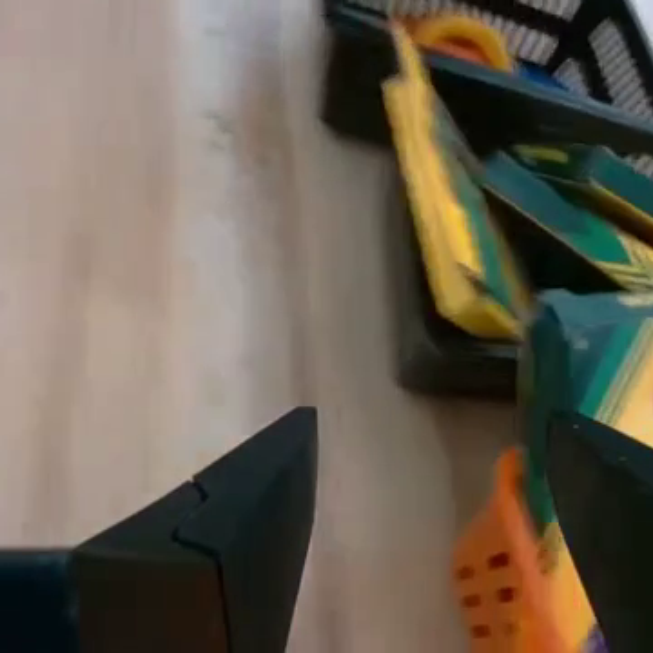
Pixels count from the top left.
Measured along the approach axis, the fingertips are short of the black tray at x=581, y=38 by 240 mm.
The in-plane displacement between the gripper axis and the black tray at x=581, y=38 amounts to 97 mm right and 91 mm up.
